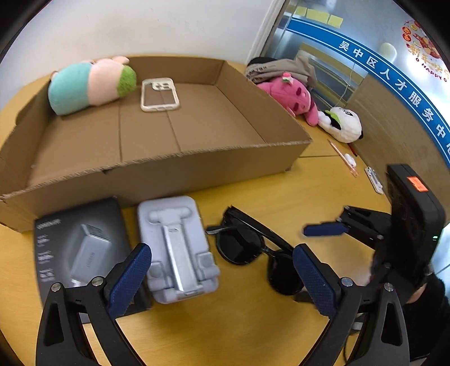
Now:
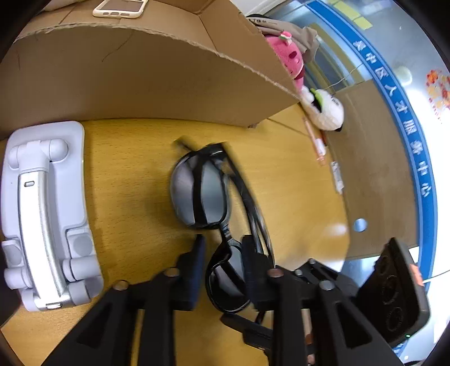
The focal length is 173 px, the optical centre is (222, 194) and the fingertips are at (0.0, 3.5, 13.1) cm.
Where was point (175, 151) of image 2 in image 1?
[245, 203]
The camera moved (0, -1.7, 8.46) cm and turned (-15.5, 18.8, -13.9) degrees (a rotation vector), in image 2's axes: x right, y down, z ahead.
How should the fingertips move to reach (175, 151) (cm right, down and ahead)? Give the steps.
Match in image 1: (245, 203)
Lens distortion: too large to triangulate
Depth by eye ≈ 13.2 cm
Right of the camera ≈ -3.7 cm
Down from the camera ≈ -3.5 cm
From the fingertips = (right, down, depth) − fingertips = (-3.7, -3.5, 13.2) − (0.0, 3.5, 13.1) = (-3.7, -7.0, 0.1) cm
Would closing now pinch that exact spot? no
